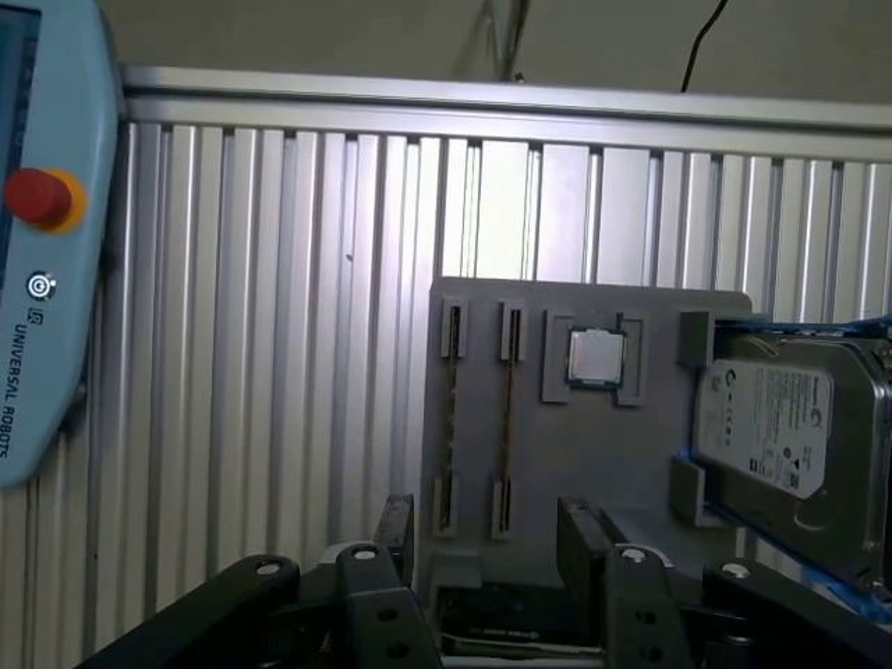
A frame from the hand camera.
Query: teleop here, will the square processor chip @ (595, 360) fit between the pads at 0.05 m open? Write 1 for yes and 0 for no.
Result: 1
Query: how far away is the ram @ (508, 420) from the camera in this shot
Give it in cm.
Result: 34.8 cm
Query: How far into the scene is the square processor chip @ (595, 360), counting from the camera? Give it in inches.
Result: 13.3 in
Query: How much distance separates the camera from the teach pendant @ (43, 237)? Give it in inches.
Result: 12.4 in
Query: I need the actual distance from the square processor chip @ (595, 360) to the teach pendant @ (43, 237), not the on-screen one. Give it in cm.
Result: 33.3 cm
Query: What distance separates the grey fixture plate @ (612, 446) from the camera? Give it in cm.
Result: 35.2 cm
